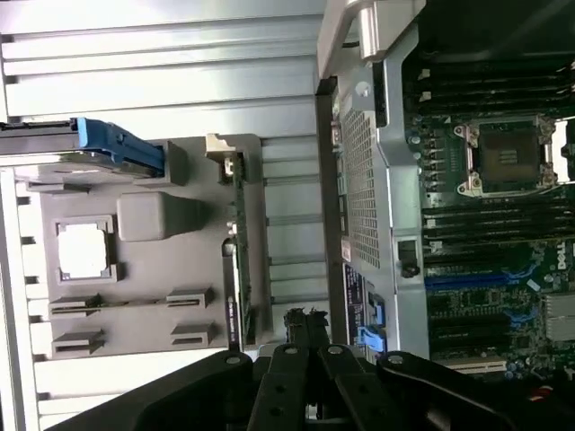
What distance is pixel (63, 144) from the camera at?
Somewhere near 0.196 meters.
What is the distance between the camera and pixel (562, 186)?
Roughly 0.339 meters.
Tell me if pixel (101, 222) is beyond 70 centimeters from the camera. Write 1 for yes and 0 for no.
0
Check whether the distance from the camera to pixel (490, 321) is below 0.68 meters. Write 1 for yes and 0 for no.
1
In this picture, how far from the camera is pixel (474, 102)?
Looks like 0.334 meters.
